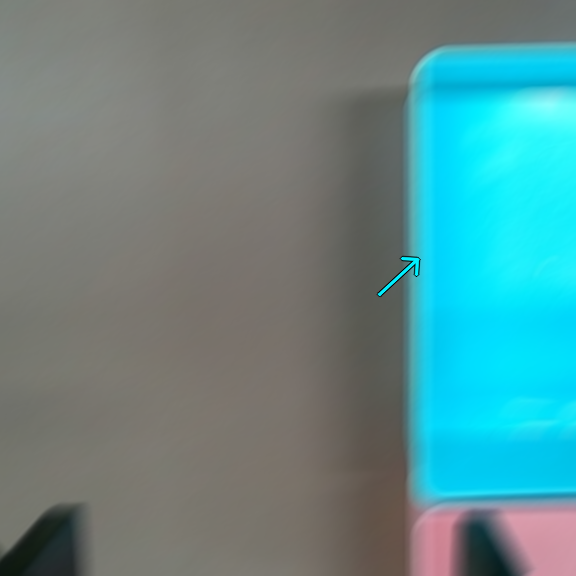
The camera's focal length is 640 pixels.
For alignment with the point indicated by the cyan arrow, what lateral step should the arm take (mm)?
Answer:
Something like 84 mm right.
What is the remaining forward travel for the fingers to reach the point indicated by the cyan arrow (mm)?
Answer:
Around 301 mm to go.
